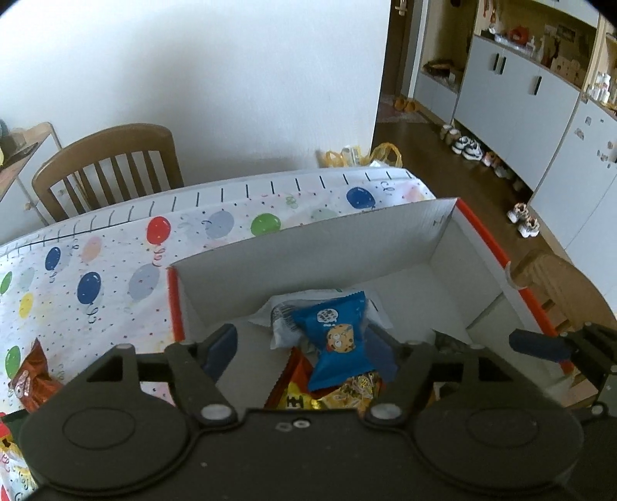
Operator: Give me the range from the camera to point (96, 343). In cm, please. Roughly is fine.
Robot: 25
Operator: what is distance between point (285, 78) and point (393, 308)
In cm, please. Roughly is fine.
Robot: 88
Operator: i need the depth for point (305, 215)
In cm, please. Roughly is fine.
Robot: 37
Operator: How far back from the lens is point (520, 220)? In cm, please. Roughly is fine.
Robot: 139
